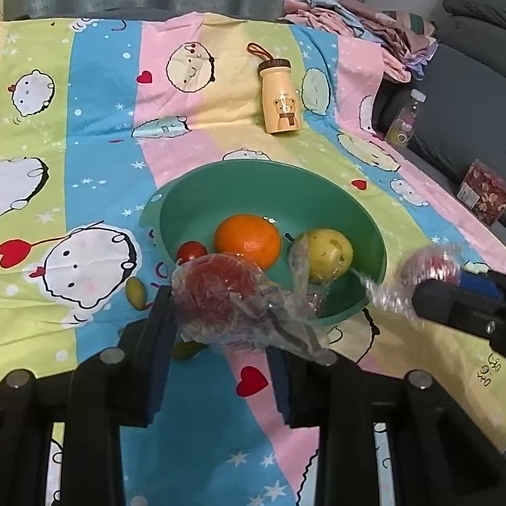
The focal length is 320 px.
1. For my lab report, what is the width of the yellow bear bottle @ (278, 99)?
about 2.6 in
